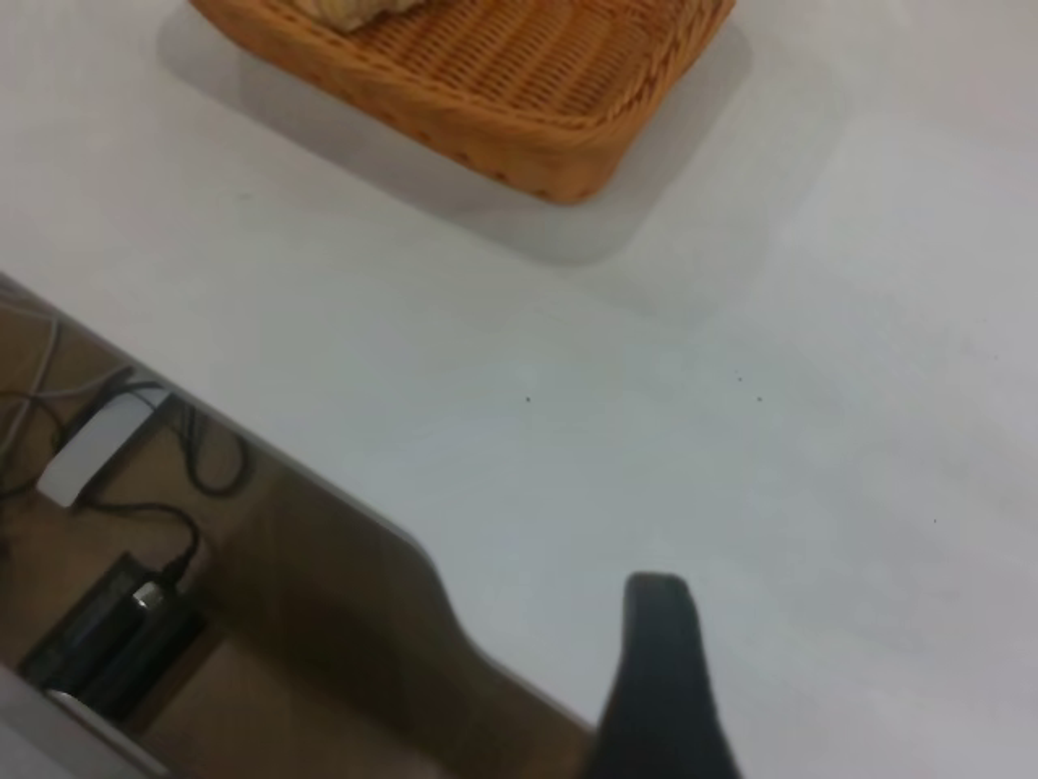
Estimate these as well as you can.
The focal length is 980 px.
* **the black box depth value (cm):** 117.0
* **the white block - width (cm):** 6.0
* **lens-to-white block distance (cm):** 132.0
* **the white block estimated length (cm):** 18.1
* **the basket observed depth (cm):** 42.2
